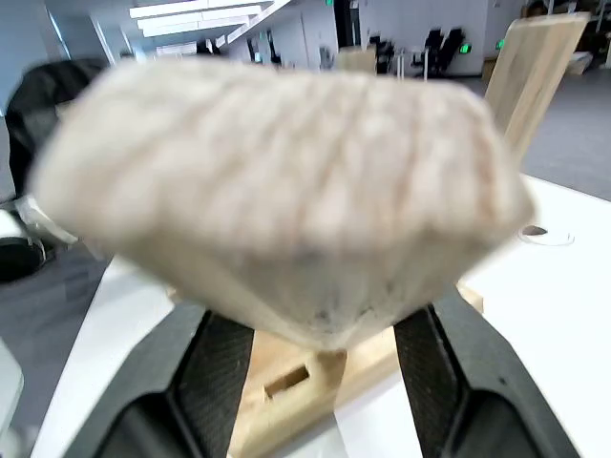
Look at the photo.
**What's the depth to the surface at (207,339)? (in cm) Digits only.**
6.3

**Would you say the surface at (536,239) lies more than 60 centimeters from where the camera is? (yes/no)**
no

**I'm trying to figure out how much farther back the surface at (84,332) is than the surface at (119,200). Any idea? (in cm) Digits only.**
31.6

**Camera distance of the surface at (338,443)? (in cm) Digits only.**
20.5

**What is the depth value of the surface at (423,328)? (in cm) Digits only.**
6.7

